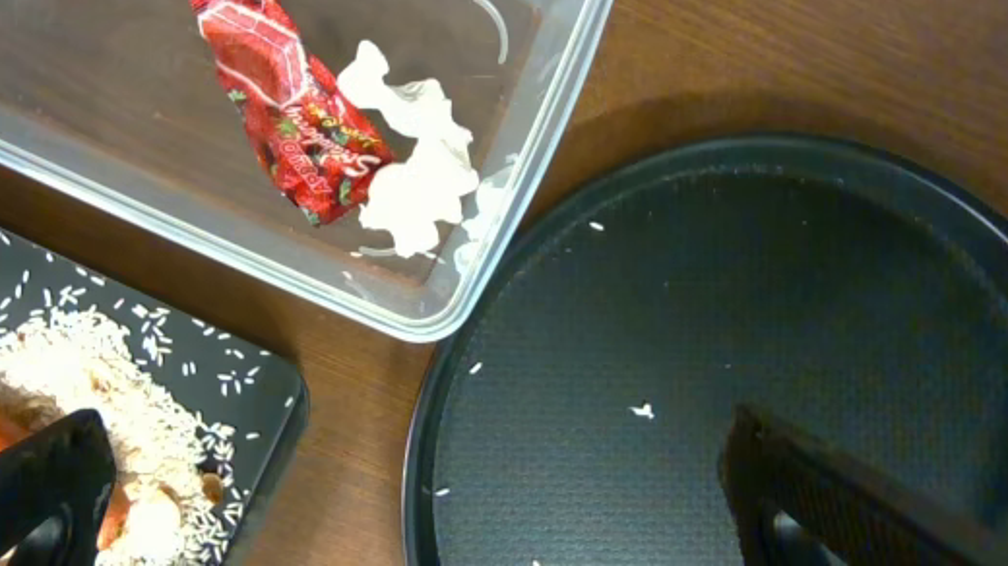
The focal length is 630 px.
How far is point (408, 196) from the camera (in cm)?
29.6
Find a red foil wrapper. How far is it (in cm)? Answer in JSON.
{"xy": [318, 146], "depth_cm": 31.2}
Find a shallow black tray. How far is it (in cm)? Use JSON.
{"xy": [772, 272], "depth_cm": 32.5}
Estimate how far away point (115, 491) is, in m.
0.300
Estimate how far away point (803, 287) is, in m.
0.326
